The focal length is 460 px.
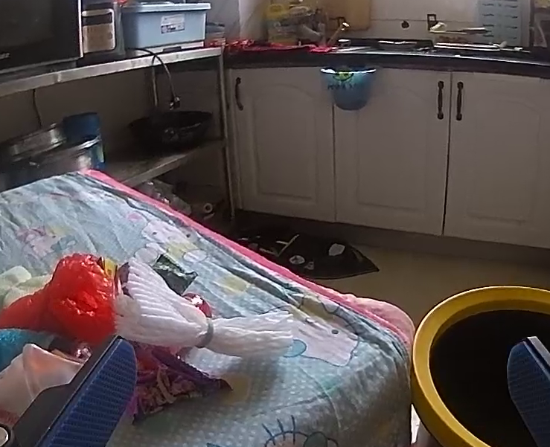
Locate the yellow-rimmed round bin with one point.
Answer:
(477, 384)

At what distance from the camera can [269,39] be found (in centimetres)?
206.3

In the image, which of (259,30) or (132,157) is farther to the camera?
(259,30)

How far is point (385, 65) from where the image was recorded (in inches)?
56.31

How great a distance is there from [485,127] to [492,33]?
56.1 centimetres

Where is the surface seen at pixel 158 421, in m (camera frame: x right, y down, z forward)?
(-0.085, 0.139, 0.296)

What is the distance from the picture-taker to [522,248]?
4.754ft

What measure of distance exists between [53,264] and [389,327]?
1.284 ft

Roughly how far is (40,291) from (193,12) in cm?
147.2

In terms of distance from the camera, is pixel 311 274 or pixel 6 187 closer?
pixel 6 187

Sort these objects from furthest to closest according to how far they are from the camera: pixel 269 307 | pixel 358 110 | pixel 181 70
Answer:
pixel 181 70
pixel 358 110
pixel 269 307

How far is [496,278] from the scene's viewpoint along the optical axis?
1.431 metres

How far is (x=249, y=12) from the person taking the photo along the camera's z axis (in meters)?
1.961

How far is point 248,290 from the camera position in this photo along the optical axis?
0.453 metres

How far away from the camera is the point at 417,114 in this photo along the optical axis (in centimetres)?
144.6

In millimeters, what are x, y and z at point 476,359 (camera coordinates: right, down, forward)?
(231, 161, 478)

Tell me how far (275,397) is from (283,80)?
1459 mm

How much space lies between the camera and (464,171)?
1.448 meters
